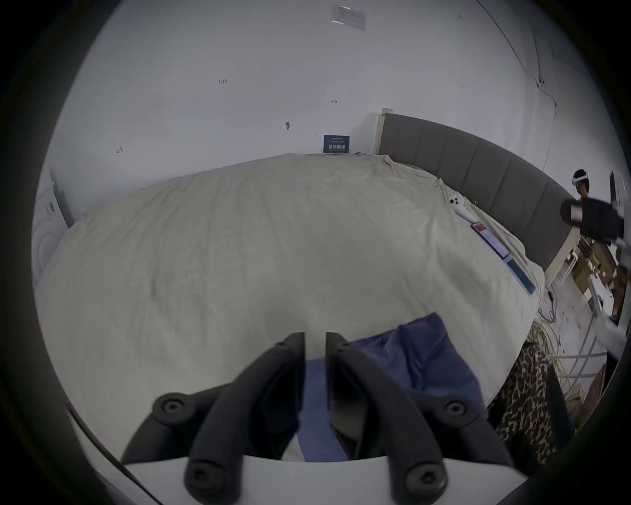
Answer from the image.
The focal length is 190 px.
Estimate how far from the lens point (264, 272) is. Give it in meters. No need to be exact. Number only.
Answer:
0.31
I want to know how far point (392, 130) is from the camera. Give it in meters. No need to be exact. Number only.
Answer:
0.88
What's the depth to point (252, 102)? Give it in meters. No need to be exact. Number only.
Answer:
0.71
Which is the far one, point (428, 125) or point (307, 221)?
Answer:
point (428, 125)
